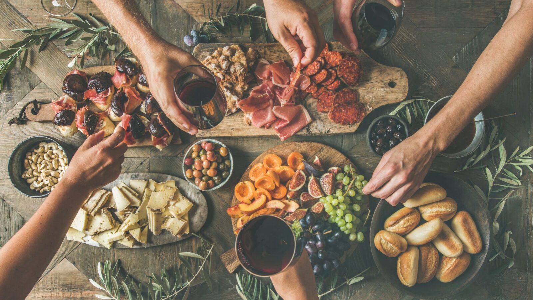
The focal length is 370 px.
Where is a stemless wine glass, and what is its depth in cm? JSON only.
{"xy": [200, 96], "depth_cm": 55.5}
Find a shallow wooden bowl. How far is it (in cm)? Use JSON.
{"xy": [463, 204], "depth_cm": 71.7}
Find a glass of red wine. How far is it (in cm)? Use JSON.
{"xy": [267, 245], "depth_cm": 54.3}
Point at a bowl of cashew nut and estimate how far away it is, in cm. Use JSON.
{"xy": [38, 165], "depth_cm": 80.7}
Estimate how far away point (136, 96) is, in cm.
78.8
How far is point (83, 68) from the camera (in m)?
0.833
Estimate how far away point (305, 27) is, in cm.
64.9
